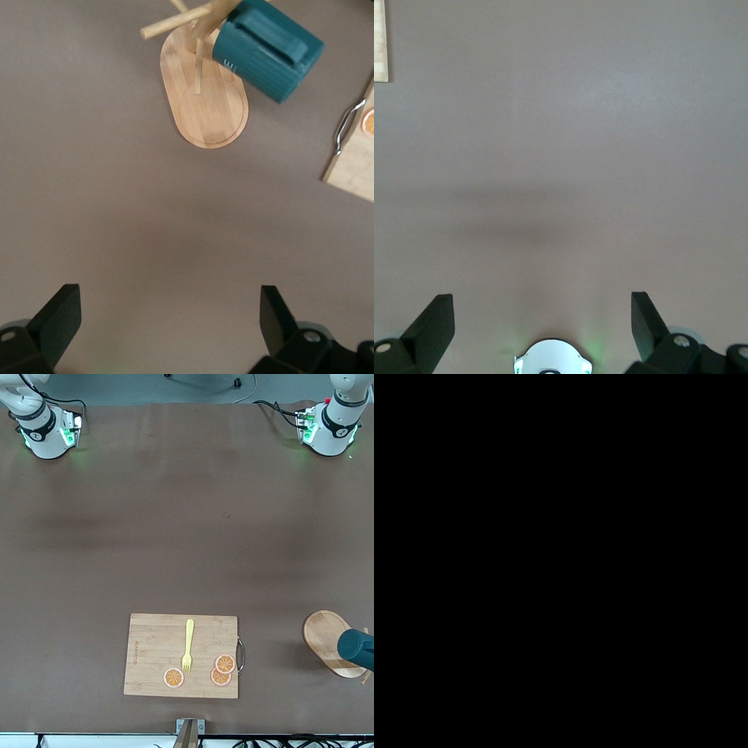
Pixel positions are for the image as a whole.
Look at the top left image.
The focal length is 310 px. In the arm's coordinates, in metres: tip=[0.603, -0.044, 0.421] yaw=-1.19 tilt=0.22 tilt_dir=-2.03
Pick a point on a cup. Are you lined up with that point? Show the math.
Cup: at (270, 47)
Spot straight below the gripper: (150, 166)
Error right in the picture ≈ 0.127 m
Error up in the picture ≈ 0.163 m
Picture right, in the arm's axes = (cos(yaw), sin(yaw)) = (cos(-1.19), sin(-1.19)) = (0.372, -0.928)
Picture up, in the arm's axes = (-sin(yaw), cos(yaw)) = (0.928, 0.372)
Move = error right × picture right + error up × picture up = 0.127 × (0.372, -0.928) + 0.163 × (0.928, 0.372) = (0.199, -0.057) m
Target = tip + move = (0.603, -0.044) + (0.199, -0.057) = (0.802, -0.101) m
Length of the move = √(0.199² + (-0.057)²) = 0.207 m
Lined up (within 0.02 m)? 0.207 ≥ 0.02, so no
